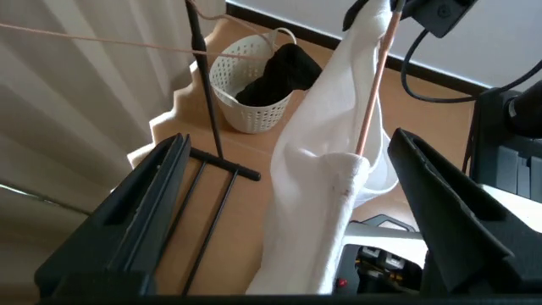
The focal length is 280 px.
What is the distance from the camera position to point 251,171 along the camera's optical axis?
1367 millimetres

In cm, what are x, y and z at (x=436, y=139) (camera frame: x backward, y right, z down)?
(-154.3, 95.0, -7.3)

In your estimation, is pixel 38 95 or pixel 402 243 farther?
pixel 402 243

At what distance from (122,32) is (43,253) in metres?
0.779

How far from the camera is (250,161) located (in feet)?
4.655

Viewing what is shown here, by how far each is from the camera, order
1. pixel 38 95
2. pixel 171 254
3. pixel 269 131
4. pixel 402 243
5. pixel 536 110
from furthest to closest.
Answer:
pixel 269 131
pixel 171 254
pixel 402 243
pixel 38 95
pixel 536 110

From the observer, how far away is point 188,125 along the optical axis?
4.845 feet

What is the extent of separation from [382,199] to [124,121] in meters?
1.251

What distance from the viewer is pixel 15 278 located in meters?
0.807

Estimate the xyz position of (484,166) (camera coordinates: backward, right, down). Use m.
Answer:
(-0.476, 0.378, 0.025)

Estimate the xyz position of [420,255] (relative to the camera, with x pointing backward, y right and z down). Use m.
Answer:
(-1.048, 0.585, 0.395)

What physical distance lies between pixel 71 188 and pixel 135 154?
41.9cm

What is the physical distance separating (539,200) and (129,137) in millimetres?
1311

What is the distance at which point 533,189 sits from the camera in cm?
45.9

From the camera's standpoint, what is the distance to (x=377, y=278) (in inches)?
40.98

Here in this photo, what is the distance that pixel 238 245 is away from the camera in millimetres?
1257

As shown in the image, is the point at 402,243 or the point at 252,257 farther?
the point at 252,257

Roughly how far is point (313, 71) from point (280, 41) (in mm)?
238

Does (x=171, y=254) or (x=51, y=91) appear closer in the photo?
(x=51, y=91)

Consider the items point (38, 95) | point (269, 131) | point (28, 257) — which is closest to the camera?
point (38, 95)

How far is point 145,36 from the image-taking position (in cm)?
104.4

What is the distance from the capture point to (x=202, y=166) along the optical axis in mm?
1377

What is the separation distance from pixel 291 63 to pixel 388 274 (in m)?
0.962
